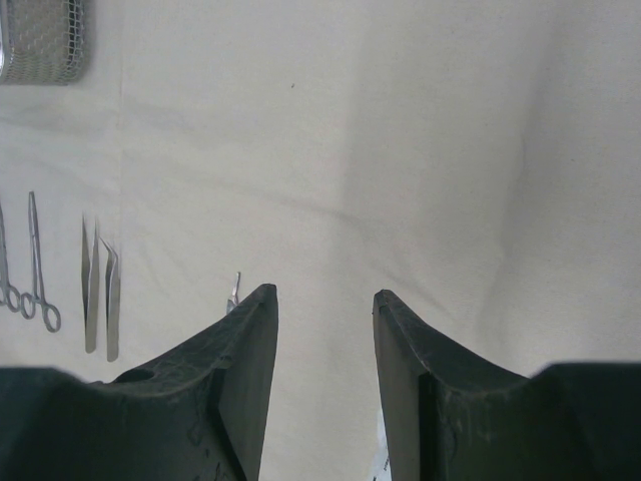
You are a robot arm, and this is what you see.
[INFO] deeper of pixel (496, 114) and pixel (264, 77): pixel (264, 77)
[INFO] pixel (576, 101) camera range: 192 mm
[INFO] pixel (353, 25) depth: 238 mm
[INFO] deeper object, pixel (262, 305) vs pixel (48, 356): pixel (48, 356)
